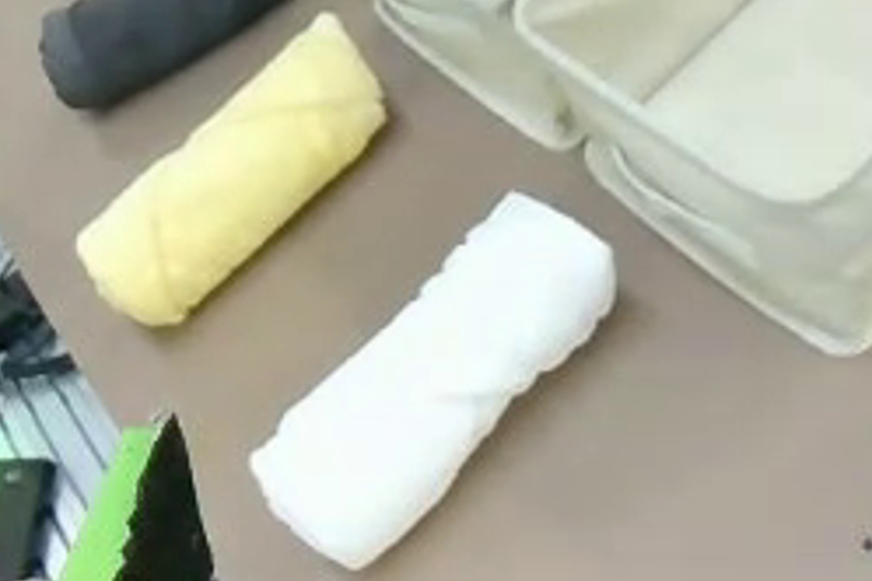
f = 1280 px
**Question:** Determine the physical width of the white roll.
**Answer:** 7.5 cm

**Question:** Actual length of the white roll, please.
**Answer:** 21.5 cm

